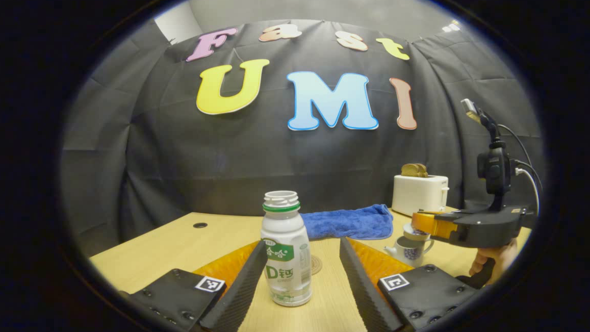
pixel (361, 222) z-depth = 19in.
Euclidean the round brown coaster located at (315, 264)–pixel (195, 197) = 25in.
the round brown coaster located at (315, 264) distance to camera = 12in.
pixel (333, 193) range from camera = 25in.
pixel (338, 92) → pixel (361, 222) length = 24in.
